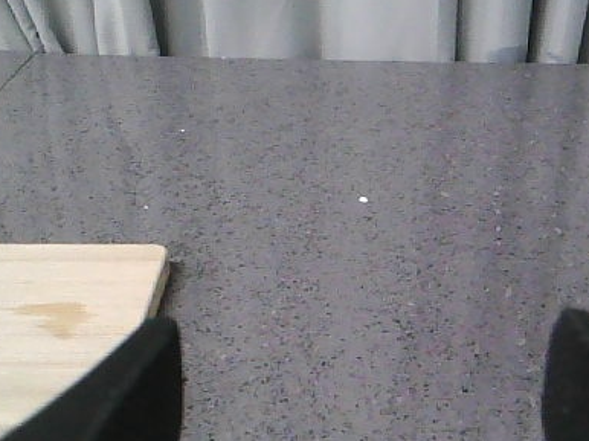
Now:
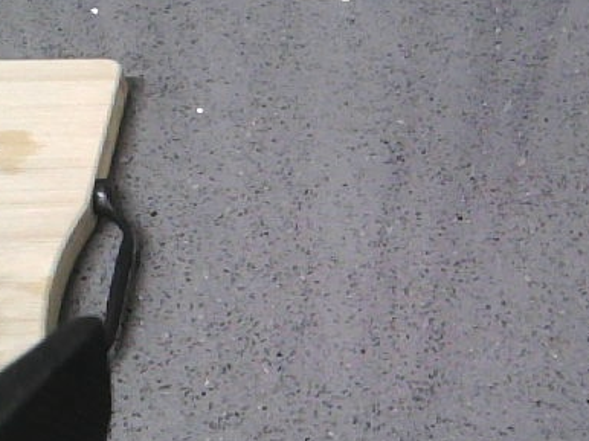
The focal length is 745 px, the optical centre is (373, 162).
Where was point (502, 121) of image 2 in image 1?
[503, 305]
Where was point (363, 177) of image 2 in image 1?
[376, 352]
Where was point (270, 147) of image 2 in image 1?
[293, 323]
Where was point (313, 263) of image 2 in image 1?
[328, 428]
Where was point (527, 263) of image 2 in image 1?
[528, 433]
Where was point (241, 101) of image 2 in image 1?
[269, 283]
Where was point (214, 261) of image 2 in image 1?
[236, 424]
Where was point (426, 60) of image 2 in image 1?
[434, 252]
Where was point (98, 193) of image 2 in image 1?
hidden
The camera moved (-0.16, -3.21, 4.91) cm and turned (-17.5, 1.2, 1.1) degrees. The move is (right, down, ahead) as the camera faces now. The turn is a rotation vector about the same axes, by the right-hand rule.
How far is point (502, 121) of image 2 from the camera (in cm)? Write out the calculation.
Same point in image 1: (503, 305)
Lens distortion: small
Corrected for the turn = (503, 305) rotated by (17.5, -1.2, -1.1) degrees = (486, 73)
Disparity in y = 73 - 121 = -48 px
Pixels from centre = 73 - 162 = -89 px
Depth = (focal length × move down - pixels from centre × move ahead) / disparity = (745 × (-3.21) - (-89) × 4.91) / (-48) = (-2391.45 - (-436.99)) / (-48) = -1954.46 / (-48) = 40.7 cm
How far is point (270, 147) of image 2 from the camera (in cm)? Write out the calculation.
Same point in image 1: (293, 323)
Lens distortion: small
Corrected for the turn = (293, 323) rotated by (17.5, -1.2, -1.1) degrees = (280, 95)
Disparity in y = 95 - 147 = -52 px
Pixels from centre = 95 - 162 = -67 px
Depth = (focal length × move down - pixels from centre × move ahead) / disparity = (745 × (-3.21) - (-67) × 4.91) / (-52) = (-2391.45 - (-328.97)) / (-52) = -2062.48 / (-52) = 39.7 cm
